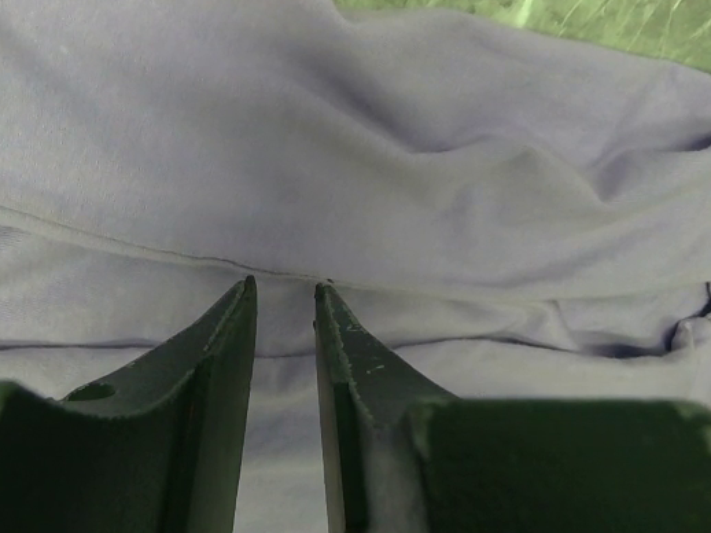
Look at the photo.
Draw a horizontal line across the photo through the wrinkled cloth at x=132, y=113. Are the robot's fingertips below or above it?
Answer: below
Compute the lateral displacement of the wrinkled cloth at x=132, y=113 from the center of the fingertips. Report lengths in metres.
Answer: 0.042 left
